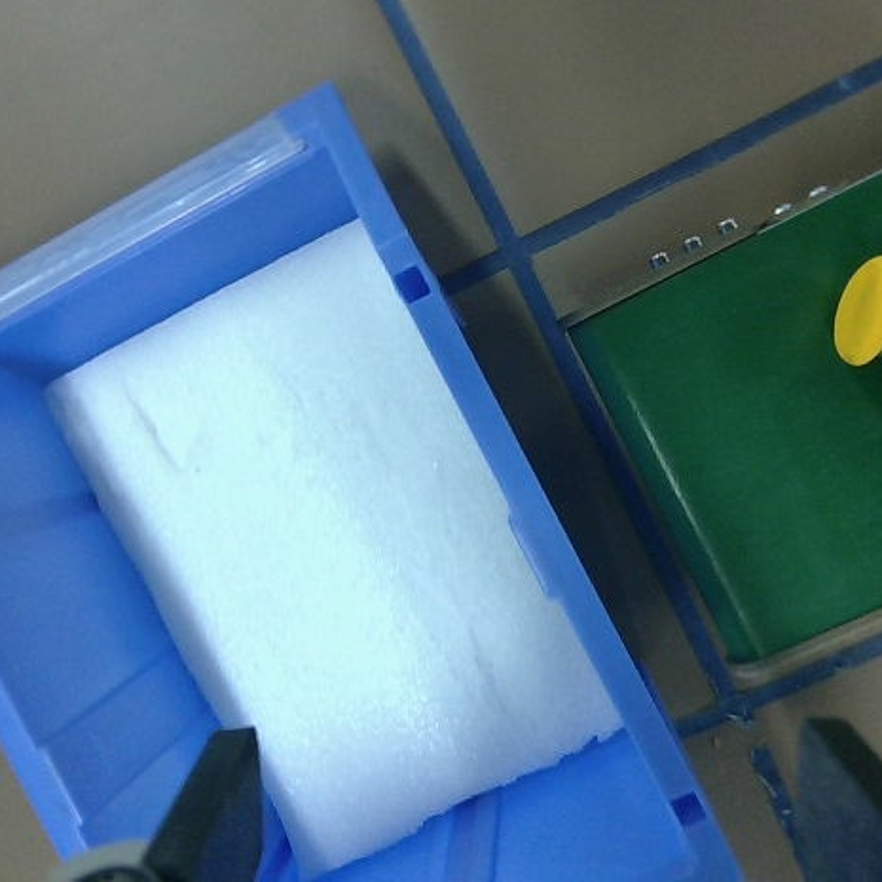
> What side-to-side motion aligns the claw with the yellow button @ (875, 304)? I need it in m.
Right by 0.138 meters
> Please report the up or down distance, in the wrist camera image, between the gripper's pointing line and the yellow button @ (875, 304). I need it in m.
Up by 0.084 meters
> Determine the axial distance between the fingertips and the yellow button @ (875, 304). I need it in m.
0.166 meters
